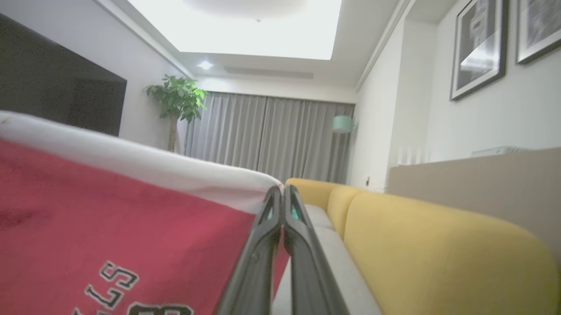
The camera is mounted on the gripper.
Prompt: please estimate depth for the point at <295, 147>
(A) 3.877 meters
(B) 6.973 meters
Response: (A) 3.877 meters

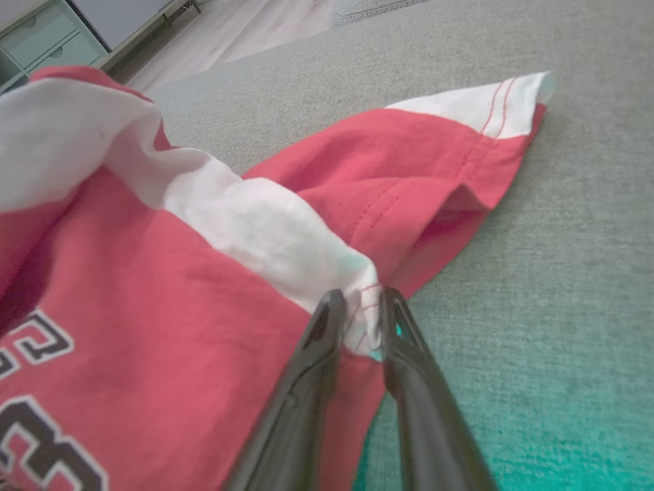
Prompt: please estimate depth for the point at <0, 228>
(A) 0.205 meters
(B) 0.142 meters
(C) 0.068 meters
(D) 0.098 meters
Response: (D) 0.098 meters

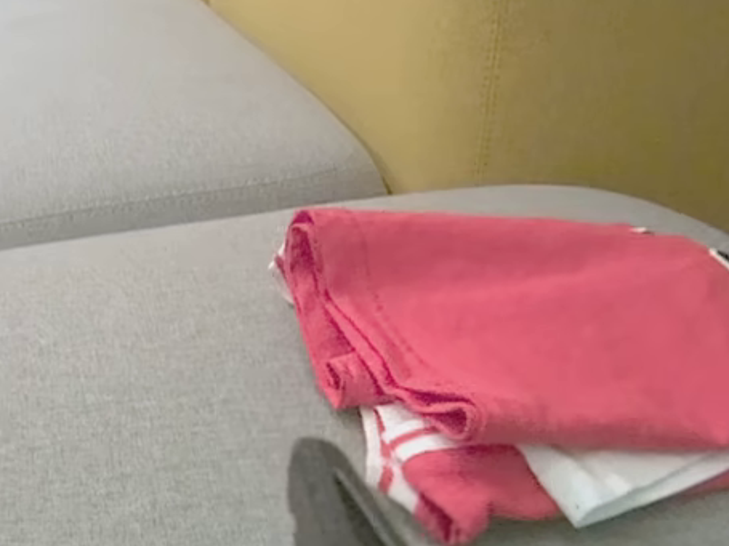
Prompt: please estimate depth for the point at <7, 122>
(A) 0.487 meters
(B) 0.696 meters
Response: (B) 0.696 meters

